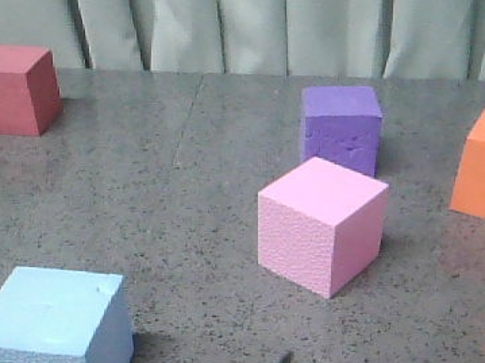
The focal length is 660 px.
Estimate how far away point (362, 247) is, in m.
0.439
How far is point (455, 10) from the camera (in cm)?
67.1
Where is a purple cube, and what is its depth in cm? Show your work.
Pixel: (341, 126)
Endpoints: (301, 131), (380, 131)
Span in pixels = 380 - 301 = 79 px
Actual span ≈ 6.1 cm
Distance from the camera = focal length × actual span / span in pixels = 660 × 6.1 / 79 = 51.0 cm
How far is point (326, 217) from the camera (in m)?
0.402
